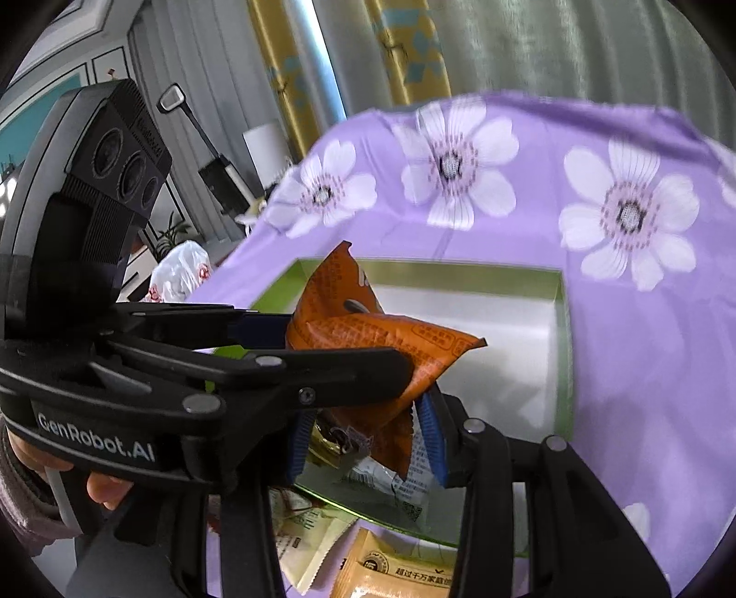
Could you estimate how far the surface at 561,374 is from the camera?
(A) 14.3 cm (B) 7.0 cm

A

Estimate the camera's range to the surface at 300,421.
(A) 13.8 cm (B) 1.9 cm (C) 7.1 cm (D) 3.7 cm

C

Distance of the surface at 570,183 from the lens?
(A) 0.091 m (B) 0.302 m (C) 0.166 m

B

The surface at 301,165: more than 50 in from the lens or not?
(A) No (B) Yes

A

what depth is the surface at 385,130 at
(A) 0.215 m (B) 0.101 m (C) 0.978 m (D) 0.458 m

D

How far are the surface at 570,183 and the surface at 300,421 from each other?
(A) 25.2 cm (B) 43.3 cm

B

